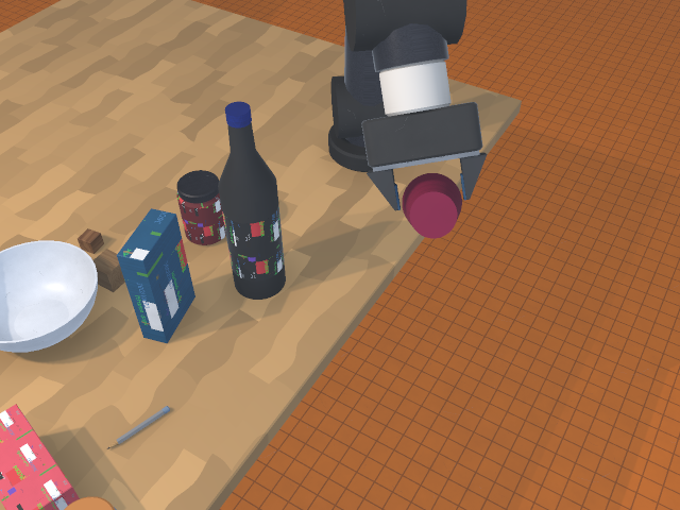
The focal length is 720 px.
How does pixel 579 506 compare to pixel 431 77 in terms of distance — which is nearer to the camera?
pixel 431 77

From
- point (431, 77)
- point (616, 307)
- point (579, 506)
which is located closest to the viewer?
point (431, 77)

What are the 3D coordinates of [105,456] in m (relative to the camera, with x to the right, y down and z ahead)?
(-0.282, 0.243, 0.873)

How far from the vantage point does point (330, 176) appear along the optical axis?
1239mm

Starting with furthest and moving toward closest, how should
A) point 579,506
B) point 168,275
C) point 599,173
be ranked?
point 599,173 > point 579,506 > point 168,275

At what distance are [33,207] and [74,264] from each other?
21.3 cm

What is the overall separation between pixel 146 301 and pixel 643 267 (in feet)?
5.00

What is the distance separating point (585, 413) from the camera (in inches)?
66.00

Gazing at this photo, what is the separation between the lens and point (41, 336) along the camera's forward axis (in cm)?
91.6

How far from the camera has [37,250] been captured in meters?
1.04

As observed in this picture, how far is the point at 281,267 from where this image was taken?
1030 mm

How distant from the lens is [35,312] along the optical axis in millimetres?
1027

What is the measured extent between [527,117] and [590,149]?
9.88 inches

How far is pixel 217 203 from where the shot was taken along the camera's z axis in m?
1.07

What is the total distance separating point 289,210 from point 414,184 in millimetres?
402

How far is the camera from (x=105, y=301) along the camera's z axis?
1046mm

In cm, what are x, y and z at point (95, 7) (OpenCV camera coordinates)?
(-56.7, -57.2, 167.7)

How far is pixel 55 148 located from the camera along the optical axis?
130.3 centimetres

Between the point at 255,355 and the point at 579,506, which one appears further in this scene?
the point at 579,506

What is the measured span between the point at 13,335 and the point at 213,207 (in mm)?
327

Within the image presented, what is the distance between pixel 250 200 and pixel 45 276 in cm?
36.0

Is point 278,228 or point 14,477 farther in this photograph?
point 278,228

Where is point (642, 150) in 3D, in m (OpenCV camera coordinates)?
(0.989, -0.342, 2.368)
